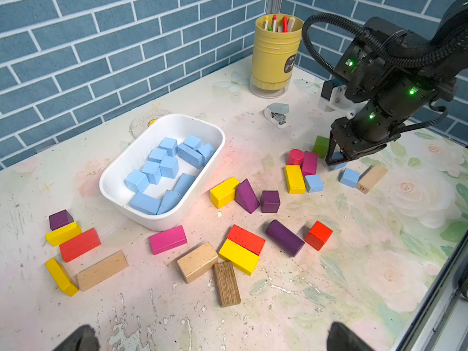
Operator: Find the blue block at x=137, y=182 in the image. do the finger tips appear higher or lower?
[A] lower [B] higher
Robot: A
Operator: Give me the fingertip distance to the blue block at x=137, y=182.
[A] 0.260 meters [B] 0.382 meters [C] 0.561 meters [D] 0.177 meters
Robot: B
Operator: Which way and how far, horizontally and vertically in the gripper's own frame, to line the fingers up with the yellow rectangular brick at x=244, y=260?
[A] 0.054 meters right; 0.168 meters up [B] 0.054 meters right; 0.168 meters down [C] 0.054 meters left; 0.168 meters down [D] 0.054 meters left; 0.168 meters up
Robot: B
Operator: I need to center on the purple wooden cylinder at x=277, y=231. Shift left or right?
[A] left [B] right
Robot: B
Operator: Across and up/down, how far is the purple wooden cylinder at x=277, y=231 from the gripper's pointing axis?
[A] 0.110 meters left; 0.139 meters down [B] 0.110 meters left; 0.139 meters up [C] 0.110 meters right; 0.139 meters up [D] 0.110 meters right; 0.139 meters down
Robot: D
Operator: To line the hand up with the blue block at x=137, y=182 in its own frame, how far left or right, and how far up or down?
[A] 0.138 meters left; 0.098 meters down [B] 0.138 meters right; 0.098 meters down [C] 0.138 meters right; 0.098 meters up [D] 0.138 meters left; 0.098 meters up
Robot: A
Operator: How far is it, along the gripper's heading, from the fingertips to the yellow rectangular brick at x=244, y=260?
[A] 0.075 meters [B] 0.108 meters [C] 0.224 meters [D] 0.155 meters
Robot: C
